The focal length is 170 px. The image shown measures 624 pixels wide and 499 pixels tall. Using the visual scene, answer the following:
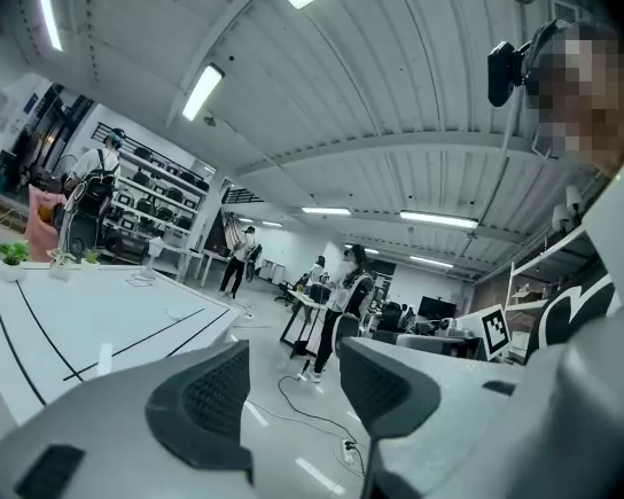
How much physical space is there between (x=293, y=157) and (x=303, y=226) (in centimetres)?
237.2

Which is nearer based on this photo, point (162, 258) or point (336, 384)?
point (336, 384)

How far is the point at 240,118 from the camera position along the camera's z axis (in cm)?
225.9

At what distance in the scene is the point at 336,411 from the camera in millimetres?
1225

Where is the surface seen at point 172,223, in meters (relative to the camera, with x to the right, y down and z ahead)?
(-2.703, -0.544, 2.769)

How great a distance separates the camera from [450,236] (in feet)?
11.603

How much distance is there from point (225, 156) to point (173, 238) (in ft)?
7.295

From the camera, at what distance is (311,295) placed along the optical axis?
235.4 centimetres

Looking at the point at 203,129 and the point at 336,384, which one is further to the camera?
the point at 203,129

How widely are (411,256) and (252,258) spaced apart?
425.8cm

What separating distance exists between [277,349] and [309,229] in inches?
136.55

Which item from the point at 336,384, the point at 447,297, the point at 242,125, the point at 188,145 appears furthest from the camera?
the point at 447,297

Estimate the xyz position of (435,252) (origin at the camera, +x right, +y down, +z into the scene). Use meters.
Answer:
(3.553, 0.075, 4.492)

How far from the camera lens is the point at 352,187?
3373mm

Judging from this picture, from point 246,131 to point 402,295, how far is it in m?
5.428

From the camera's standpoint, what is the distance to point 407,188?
8.974 feet

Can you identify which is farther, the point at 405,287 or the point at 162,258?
the point at 405,287

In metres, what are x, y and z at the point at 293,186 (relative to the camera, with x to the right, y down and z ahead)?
(-0.449, -1.557, 4.115)

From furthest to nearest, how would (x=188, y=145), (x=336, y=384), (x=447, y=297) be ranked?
(x=447, y=297) > (x=188, y=145) > (x=336, y=384)

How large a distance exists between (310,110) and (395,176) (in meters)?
1.606

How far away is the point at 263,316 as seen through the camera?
10.412 ft

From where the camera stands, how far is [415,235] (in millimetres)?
4242

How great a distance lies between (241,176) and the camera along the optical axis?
12.748 feet
